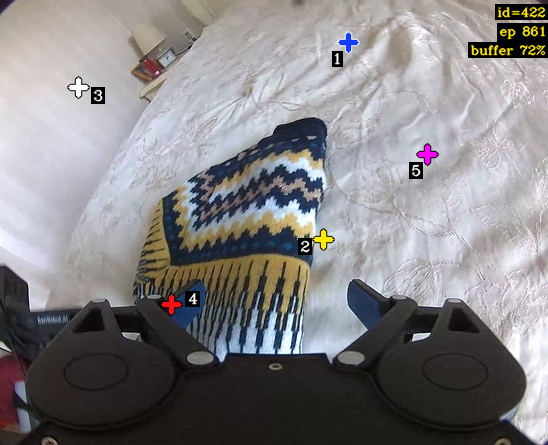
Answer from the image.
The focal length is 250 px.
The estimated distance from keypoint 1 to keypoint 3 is 61.1 inches.
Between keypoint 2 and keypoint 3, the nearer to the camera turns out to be keypoint 2.
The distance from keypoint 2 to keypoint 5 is 5.1 inches.
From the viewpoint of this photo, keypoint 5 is 8.1 inches away.
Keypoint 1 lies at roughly 14.4 inches from the camera.
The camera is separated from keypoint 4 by 3.6 inches.
